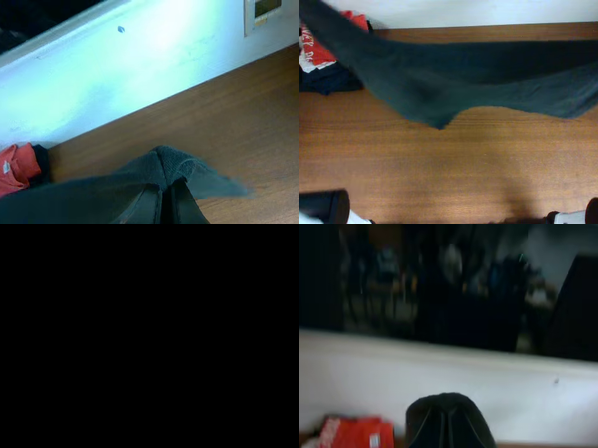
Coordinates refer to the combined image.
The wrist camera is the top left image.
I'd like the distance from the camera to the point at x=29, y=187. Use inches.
30.0 in
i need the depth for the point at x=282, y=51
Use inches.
27.7 in
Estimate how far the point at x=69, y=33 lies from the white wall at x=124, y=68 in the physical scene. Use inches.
7.3 in
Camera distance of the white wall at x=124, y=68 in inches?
25.6 in
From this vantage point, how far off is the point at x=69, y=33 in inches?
20.8 in
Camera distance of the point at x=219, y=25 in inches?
23.1 in
